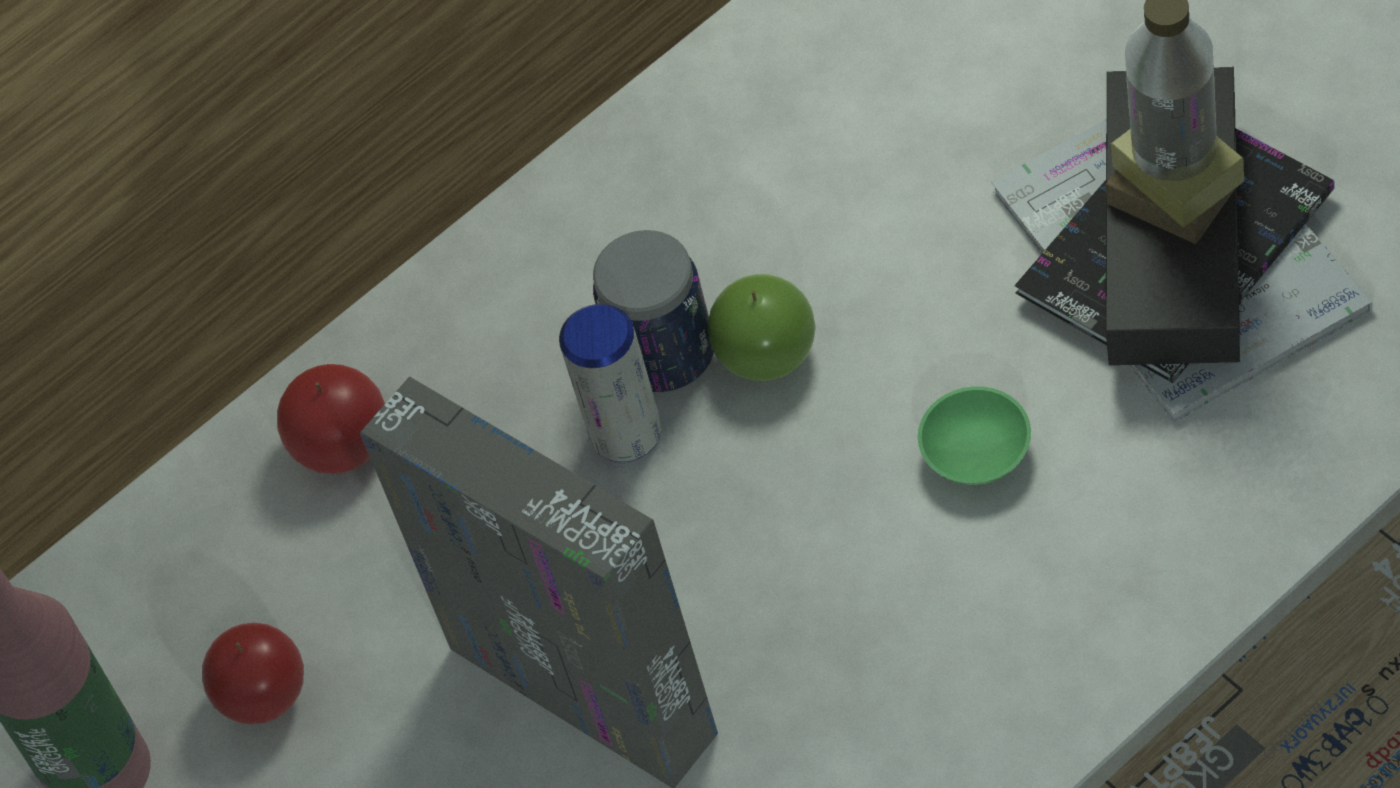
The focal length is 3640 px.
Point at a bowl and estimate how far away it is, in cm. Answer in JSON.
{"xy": [974, 435], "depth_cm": 259.3}
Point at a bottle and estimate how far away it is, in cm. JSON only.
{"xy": [1171, 92], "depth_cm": 245.6}
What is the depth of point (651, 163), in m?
2.77
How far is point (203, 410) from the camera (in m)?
3.26
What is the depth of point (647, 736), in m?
2.43
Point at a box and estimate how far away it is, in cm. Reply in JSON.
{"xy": [544, 580], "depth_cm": 231.3}
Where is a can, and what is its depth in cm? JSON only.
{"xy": [610, 382], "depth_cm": 253.6}
